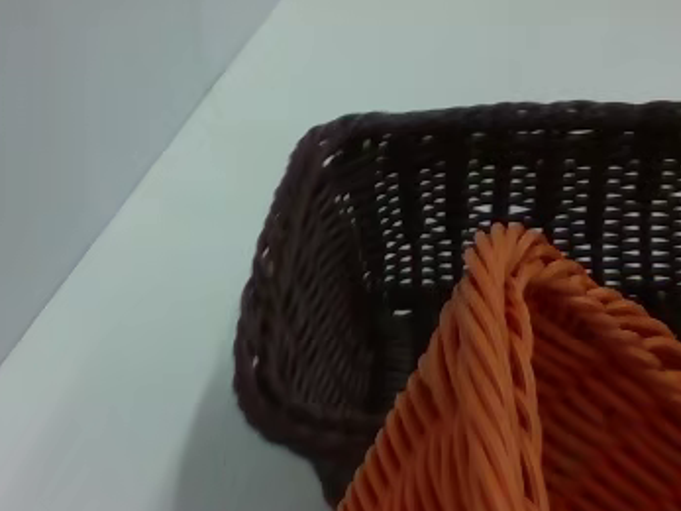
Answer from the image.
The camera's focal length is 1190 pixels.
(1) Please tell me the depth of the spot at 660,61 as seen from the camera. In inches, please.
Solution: 33.6 in, roughly.
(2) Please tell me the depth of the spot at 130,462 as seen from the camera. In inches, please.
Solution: 21.8 in, roughly.
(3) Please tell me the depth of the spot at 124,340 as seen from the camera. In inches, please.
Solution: 24.7 in, roughly.
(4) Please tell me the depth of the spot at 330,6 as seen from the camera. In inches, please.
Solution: 38.1 in, roughly.
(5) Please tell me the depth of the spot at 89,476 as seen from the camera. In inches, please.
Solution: 21.6 in, roughly.
